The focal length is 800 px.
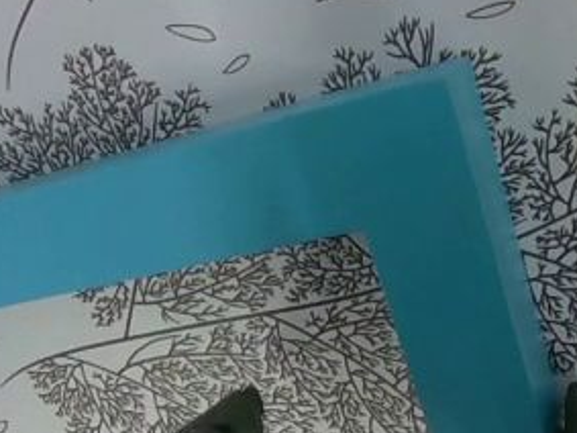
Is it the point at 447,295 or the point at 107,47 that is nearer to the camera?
the point at 447,295

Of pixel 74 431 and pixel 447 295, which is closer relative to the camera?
pixel 447 295

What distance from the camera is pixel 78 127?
16.4cm

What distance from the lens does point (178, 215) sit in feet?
0.466

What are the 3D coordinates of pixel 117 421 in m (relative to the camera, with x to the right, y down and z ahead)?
(-0.039, 0.047, 0.187)

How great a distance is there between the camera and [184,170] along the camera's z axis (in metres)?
0.139

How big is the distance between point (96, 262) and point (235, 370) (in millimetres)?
37

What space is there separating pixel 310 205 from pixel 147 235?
3.2cm

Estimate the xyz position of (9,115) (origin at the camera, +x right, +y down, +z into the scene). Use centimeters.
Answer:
(-5.3, -1.9, 16.9)

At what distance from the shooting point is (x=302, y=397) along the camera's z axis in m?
0.165

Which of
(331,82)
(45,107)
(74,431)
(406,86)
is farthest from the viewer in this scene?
(74,431)

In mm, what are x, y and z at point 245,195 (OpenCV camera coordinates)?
(-7, -3, 136)

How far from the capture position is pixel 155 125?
0.516 ft

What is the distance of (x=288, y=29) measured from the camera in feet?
0.463

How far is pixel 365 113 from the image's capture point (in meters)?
0.124

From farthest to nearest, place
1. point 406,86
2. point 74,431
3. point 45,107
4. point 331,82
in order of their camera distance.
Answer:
point 74,431 > point 45,107 > point 331,82 > point 406,86

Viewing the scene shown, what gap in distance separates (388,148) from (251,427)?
0.175 feet

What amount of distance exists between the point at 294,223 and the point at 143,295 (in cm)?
5.1

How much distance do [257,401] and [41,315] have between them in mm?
62

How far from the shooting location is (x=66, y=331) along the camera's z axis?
0.600 feet

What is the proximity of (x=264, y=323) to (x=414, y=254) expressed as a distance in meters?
0.046

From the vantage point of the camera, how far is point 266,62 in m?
0.145
